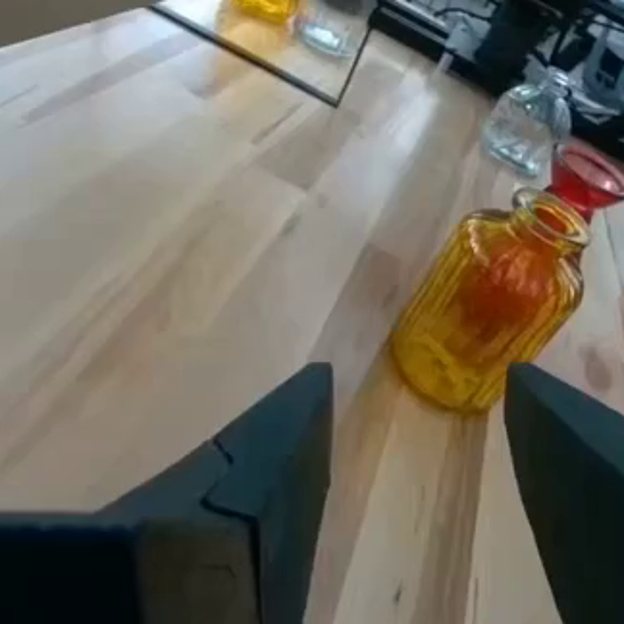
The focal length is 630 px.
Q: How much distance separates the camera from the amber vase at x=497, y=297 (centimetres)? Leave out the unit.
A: 24.9
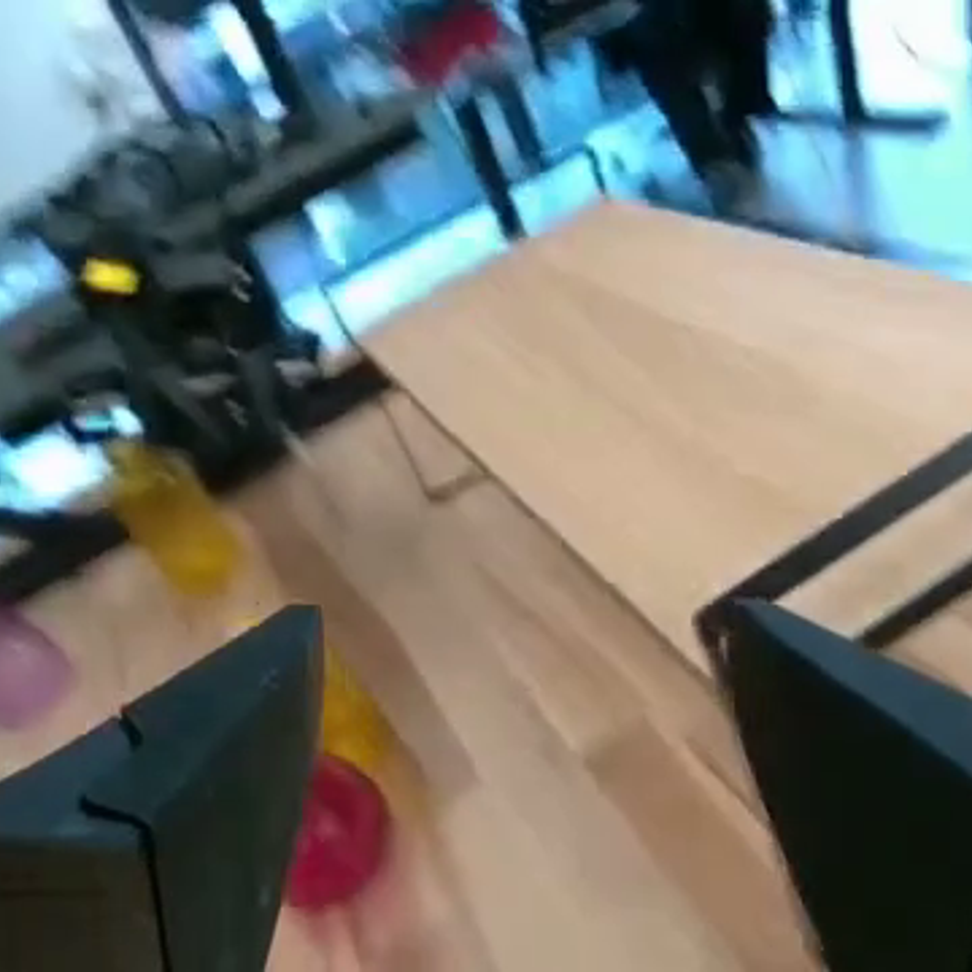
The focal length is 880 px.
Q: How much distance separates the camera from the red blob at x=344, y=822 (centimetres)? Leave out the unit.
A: 39.5
